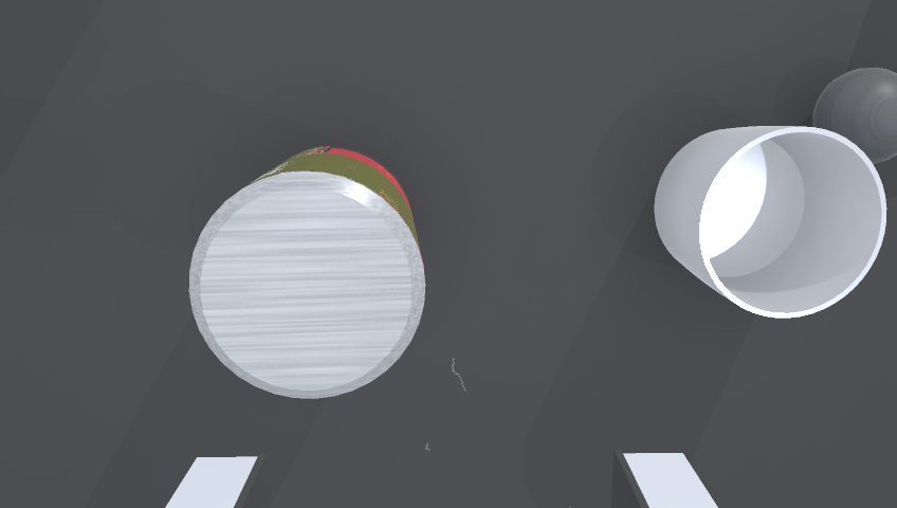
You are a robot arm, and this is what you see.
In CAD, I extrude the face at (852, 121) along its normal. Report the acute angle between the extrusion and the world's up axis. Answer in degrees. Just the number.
47
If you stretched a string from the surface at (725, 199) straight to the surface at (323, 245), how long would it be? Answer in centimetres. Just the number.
20
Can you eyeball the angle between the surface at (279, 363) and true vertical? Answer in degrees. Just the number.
90
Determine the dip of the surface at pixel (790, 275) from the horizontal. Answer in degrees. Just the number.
87
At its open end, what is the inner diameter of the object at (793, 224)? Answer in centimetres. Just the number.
7
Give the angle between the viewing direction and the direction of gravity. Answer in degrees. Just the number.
12
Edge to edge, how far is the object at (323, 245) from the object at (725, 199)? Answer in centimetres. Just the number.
10
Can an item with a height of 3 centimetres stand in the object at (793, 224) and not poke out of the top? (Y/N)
Y.
